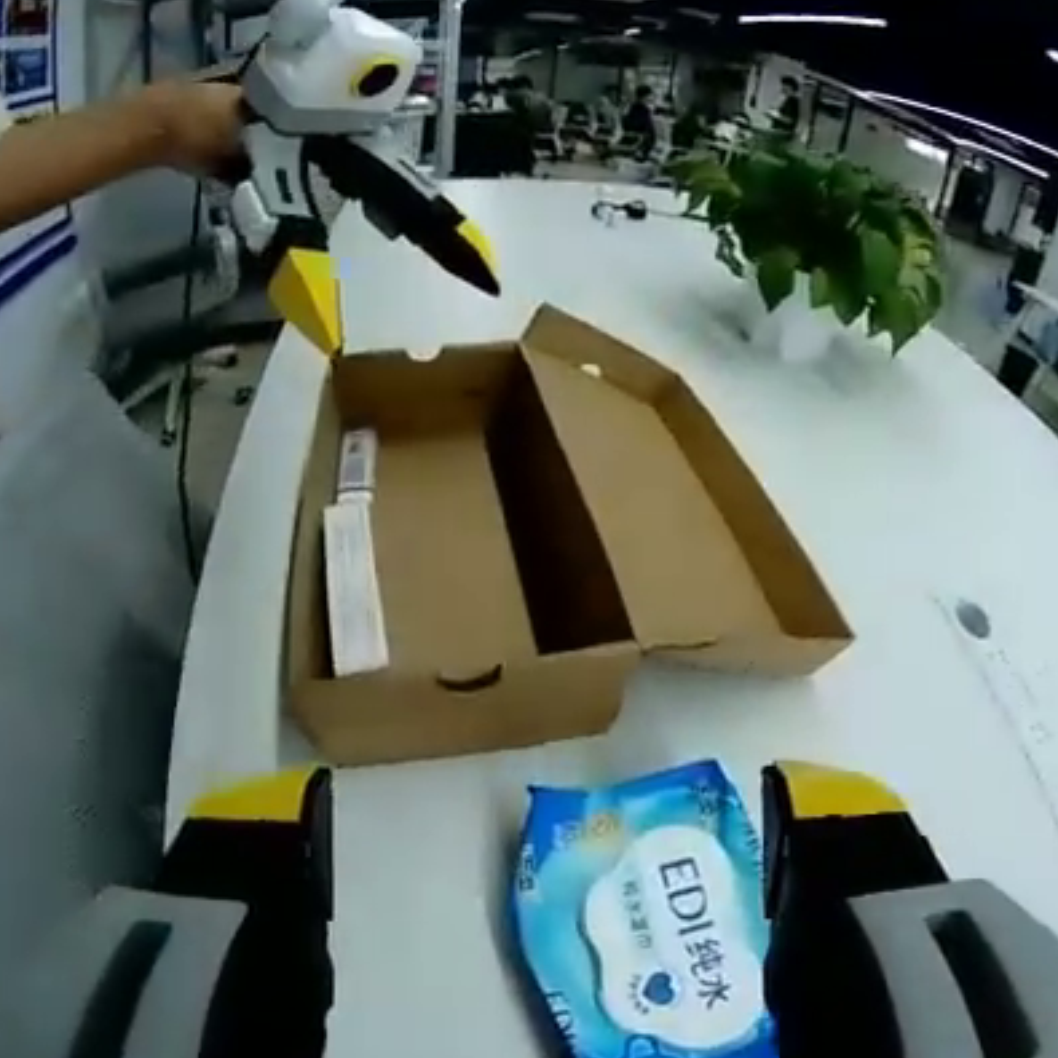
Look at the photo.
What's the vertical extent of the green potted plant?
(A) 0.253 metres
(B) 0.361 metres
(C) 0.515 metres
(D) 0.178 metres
A
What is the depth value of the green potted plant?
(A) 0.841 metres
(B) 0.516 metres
B
